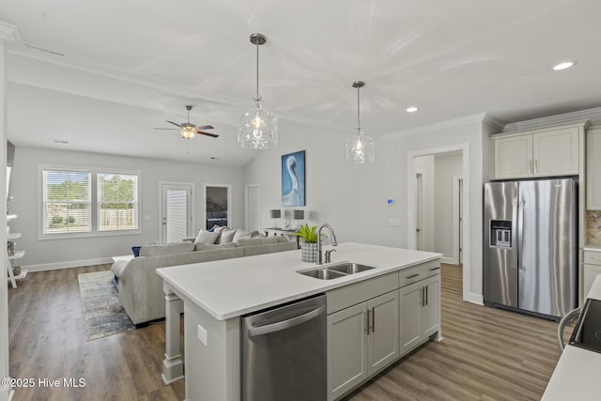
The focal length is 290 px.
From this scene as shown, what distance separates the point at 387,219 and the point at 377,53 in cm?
328

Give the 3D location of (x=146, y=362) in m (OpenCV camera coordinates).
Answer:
(-1.38, 1.46, 2.59)

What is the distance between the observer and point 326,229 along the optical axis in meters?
6.20

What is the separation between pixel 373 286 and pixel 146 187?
22.8ft

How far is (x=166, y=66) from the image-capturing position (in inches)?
102

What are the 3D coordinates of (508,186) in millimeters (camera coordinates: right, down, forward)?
(2692, -182, 3713)

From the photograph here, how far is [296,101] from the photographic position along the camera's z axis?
3551 millimetres

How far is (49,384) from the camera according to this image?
227cm

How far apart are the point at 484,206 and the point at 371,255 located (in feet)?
7.11

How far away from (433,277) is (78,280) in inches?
234

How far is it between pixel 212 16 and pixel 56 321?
3883mm

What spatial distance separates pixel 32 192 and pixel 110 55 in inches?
215

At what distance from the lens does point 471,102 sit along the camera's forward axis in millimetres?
3488

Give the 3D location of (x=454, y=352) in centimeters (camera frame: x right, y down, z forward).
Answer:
(144, 143, 270)

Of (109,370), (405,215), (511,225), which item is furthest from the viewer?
(405,215)

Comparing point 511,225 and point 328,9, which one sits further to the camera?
point 511,225

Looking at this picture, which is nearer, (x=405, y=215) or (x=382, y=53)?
(x=382, y=53)

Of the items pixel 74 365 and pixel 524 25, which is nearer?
pixel 524 25

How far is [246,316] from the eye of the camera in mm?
1499

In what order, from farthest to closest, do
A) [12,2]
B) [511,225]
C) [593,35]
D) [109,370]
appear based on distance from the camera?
[511,225] → [109,370] → [593,35] → [12,2]

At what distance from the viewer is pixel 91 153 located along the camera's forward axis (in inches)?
260

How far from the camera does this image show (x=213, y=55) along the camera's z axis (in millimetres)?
2416

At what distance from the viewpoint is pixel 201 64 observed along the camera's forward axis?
2.57 m
